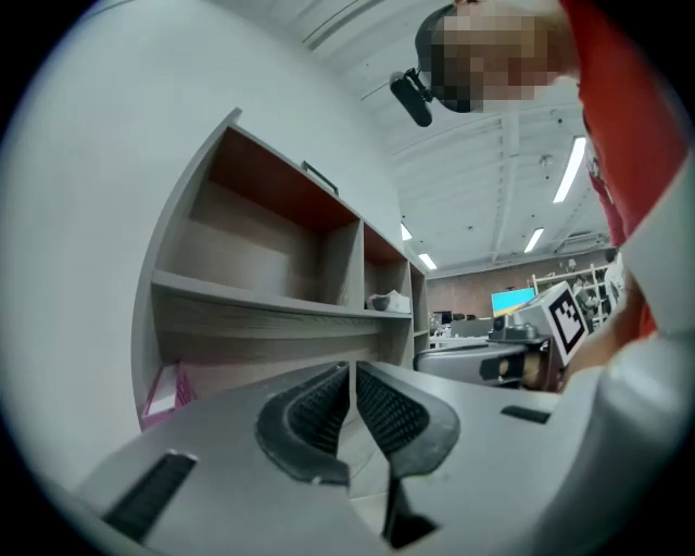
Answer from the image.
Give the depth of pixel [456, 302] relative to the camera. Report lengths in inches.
164.7

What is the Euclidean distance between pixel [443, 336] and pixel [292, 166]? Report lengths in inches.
108.2

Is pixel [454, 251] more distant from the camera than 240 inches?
Nope

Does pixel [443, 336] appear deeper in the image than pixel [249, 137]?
Yep

